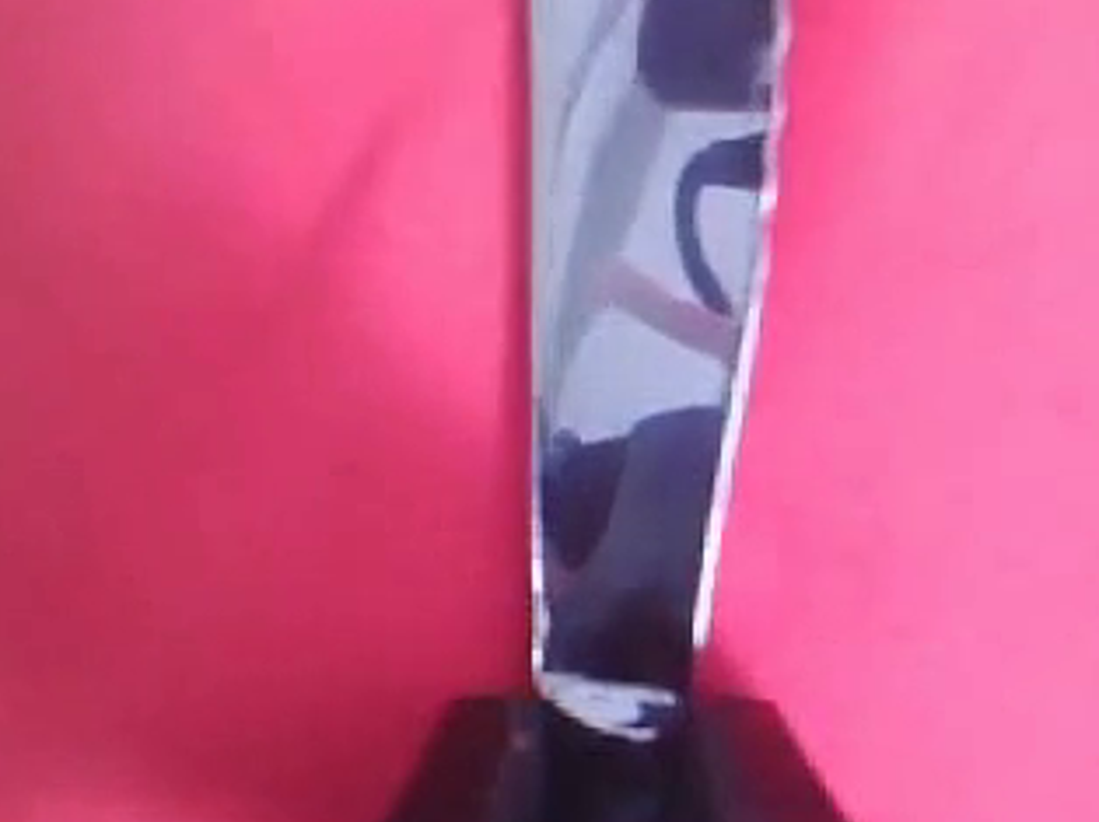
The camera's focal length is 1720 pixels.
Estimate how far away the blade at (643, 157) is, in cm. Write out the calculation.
True size: about 1.5 cm
Edge pixels: (533, 157), (771, 157)
Size in the image = 771 - 533 = 238 px
Distance from the camera = focal length * true size / size in the image = 1720 * 1.5 / 238 = 10.8 cm
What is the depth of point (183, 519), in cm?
11.8
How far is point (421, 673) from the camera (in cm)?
11.9
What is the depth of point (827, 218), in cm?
11.1
